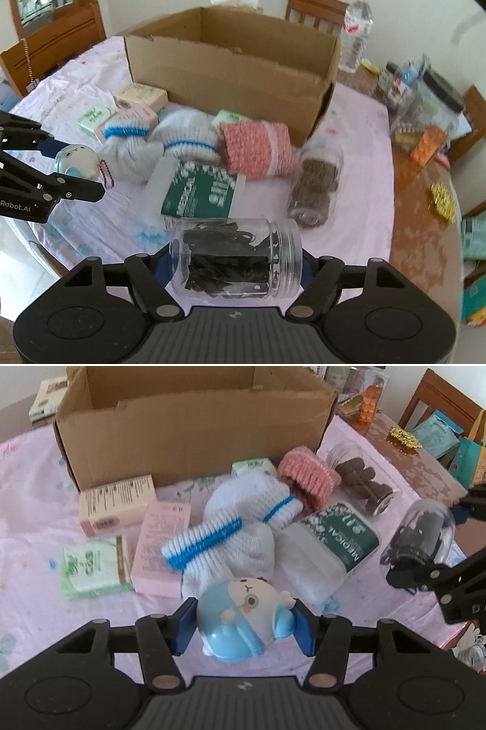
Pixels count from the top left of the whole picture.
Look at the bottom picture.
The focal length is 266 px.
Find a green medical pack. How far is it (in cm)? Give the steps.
Pixel: (332, 543)
Edge pixels: (295, 522), (348, 576)
Size in the image = √((348 − 295)² + (576 − 522)²) = 76 px
Actual size ≈ 6.0 cm
Depth = focal length × actual size ÷ size in the image = 266 × 6.0 ÷ 76 = 21.0 cm
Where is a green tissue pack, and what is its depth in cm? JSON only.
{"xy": [94, 568], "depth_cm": 18.8}
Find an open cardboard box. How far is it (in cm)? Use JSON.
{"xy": [190, 411], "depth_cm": 21.3}
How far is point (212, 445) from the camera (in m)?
0.25
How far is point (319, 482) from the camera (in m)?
0.25
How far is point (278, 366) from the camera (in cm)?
33.3
